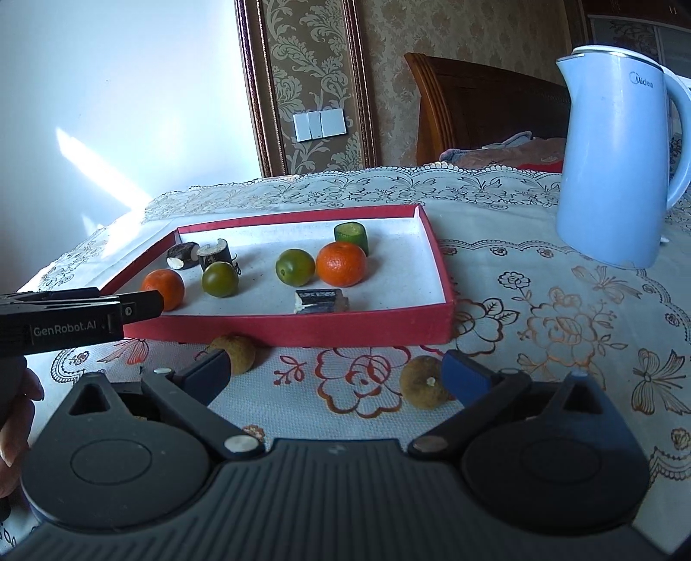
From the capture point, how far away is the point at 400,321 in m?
0.19

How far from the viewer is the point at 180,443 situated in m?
0.05

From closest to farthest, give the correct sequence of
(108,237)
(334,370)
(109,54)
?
(334,370) < (108,237) < (109,54)

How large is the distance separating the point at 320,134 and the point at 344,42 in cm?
34.6

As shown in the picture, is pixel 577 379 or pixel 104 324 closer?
pixel 577 379

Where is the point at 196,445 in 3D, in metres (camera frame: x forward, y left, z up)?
(0.053, 0.027, -0.034)

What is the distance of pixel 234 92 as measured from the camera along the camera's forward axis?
80.7 centimetres

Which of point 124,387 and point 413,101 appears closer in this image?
point 124,387

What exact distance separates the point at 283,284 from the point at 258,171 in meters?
0.74

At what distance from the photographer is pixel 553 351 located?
175 mm

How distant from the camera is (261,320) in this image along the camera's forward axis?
0.658ft

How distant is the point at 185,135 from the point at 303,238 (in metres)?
0.71

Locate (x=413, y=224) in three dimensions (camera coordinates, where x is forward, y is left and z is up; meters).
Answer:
(0.346, -0.086, 0.053)

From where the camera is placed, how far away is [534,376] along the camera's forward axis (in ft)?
0.53

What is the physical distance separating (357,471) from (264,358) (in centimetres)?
17.4

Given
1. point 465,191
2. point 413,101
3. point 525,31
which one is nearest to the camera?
point 465,191

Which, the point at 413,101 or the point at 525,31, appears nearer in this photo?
the point at 413,101

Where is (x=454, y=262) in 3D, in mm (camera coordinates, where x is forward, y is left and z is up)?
(290, -113, 10)

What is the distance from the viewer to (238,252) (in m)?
0.37

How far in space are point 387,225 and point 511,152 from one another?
1.04m

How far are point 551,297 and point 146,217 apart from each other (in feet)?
2.37

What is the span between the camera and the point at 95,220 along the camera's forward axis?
2.595 feet

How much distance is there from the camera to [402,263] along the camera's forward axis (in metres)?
0.30
